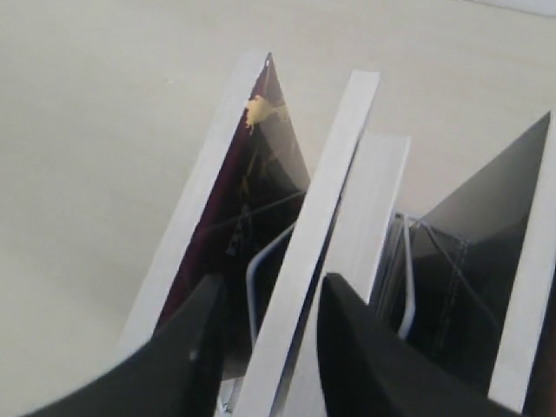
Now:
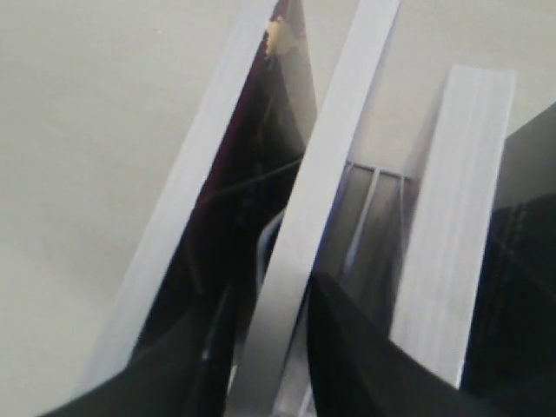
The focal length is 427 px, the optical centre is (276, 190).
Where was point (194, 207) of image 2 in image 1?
[191, 239]
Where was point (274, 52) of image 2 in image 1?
[254, 121]
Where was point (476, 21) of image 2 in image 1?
[450, 70]
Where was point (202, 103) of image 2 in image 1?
[198, 163]
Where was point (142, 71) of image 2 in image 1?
[156, 118]
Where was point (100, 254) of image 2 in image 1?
[117, 281]
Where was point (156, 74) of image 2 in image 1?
[168, 121]
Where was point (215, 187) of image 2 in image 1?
[207, 225]
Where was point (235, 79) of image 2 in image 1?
[223, 144]
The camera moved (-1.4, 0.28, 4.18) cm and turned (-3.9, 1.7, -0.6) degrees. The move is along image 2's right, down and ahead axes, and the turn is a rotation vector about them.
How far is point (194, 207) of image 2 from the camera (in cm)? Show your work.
Same point in image 1: (191, 239)
Lens distortion: small
With the camera's turn undone = (191, 239) rotated by (3.9, -1.7, 0.6) degrees = (178, 209)
Parallax in x = 178 - 194 = -16 px
Pixels from centre = 178 - 276 = -98 px
Depth = (focal length * move right - pixels from centre * move ahead) / parallax = (427 * (-1.4) - (-98) * 4.18) / (-16) = (-597.8 - (-409.64)) / (-16) = -188.16 / (-16) = 11.8 cm
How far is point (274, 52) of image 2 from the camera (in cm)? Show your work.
Same point in image 1: (254, 121)
Lens distortion: small
With the camera's turn undone = (254, 121) rotated by (3.9, -1.7, 0.6) degrees = (242, 90)
Parallax in y = 90 - 52 = 38 px
Pixels from centre = 90 - 190 = -100 px
Depth = (focal length * move down - pixels from centre * move ahead) / parallax = (427 * 0.28 - (-100) * 4.18) / 38 = (119.56 - (-418)) / 38 = 537.56 / 38 = 14.1 cm
